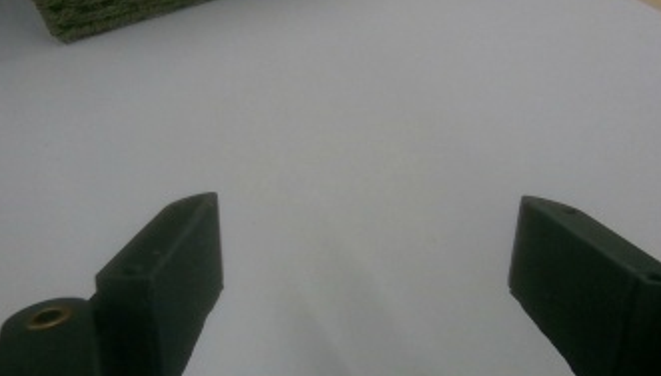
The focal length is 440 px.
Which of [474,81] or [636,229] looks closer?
[636,229]

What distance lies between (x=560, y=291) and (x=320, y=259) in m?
0.135

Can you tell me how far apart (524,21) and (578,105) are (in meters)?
0.097

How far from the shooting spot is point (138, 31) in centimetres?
31.7

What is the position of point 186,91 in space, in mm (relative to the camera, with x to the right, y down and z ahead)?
(-93, -62, 279)

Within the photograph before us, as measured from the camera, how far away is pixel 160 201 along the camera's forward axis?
0.742 feet

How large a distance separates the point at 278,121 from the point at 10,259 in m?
0.154

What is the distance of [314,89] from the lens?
0.284 m

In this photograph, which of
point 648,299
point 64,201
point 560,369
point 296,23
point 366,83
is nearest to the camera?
point 648,299

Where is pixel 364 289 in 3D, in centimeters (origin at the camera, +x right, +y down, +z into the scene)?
(1.6, 4.7, 20.0)

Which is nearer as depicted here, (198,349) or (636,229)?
(198,349)

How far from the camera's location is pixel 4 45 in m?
0.302

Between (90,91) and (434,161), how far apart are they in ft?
0.720

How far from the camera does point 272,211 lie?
225 mm

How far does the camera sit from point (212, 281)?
95 mm

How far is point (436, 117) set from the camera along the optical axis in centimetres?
27.2

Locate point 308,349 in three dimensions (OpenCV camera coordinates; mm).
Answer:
(-9, 68, 183)

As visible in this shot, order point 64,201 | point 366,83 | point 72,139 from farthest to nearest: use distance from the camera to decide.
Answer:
point 366,83
point 72,139
point 64,201

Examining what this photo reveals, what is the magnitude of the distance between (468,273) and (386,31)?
0.200 m

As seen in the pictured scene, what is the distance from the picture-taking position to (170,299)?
0.243 feet

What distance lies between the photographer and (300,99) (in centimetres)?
27.8

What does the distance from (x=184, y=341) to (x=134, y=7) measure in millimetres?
305

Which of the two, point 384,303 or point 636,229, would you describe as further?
point 636,229
